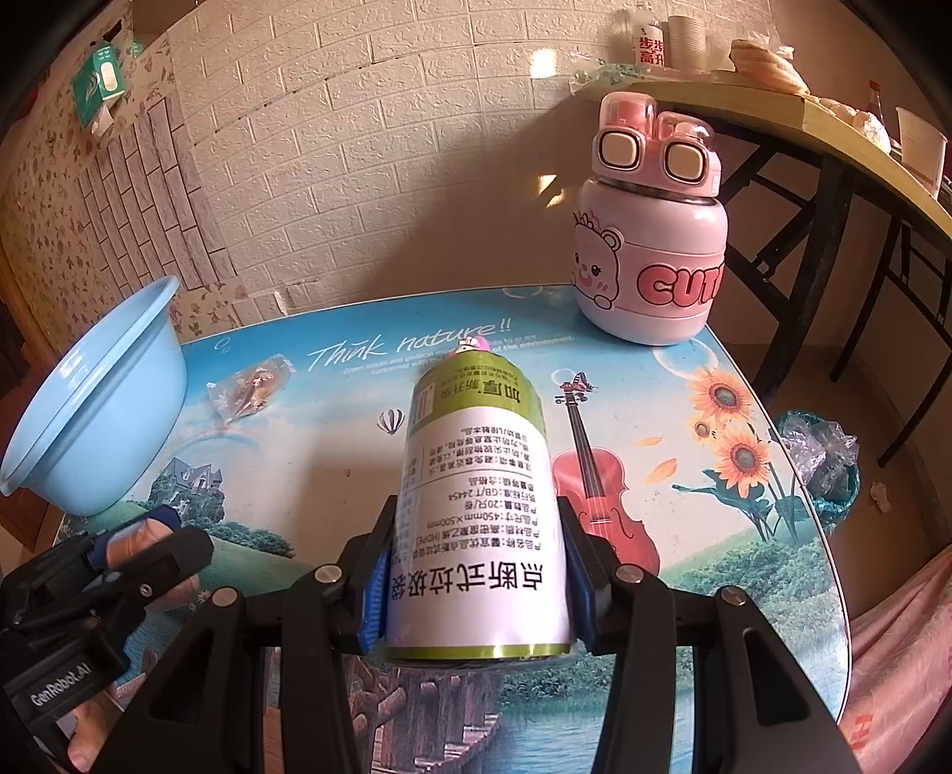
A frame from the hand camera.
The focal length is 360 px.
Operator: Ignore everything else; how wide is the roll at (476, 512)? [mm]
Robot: roughly 43 mm
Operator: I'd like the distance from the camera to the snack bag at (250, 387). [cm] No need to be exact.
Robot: I'd say 22 cm.
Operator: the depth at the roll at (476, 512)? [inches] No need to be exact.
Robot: Its depth is about 3 in.
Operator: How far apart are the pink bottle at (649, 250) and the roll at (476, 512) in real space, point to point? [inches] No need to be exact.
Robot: Around 7 in, point to point.
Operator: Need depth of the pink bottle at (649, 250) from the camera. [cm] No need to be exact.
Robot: The pink bottle at (649, 250) sits about 17 cm away.
